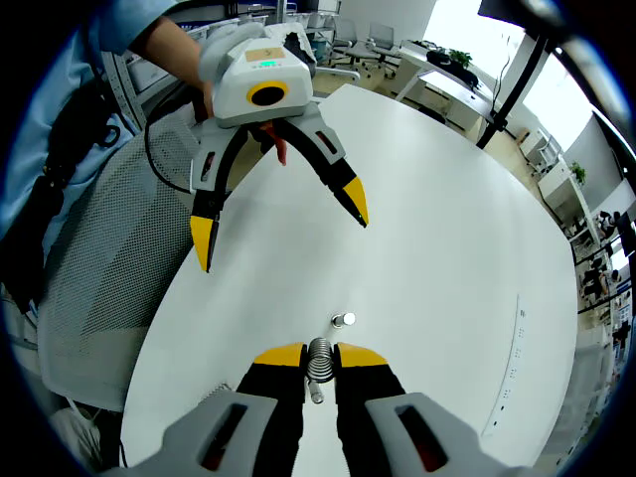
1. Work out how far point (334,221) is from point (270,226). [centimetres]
8.8
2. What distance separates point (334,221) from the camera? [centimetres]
29.2
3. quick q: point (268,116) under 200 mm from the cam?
yes
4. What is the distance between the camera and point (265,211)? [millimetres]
285
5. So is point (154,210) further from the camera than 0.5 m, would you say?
no
